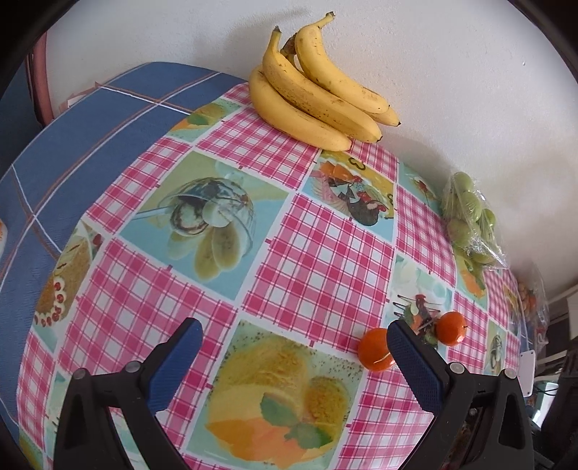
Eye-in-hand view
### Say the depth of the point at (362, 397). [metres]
0.157 m

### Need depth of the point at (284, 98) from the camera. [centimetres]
23.5 cm

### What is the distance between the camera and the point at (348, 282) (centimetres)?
19.6 cm

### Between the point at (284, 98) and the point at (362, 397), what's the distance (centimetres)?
34.2 cm

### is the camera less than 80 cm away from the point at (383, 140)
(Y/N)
Y

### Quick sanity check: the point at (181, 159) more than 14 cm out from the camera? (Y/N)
Y

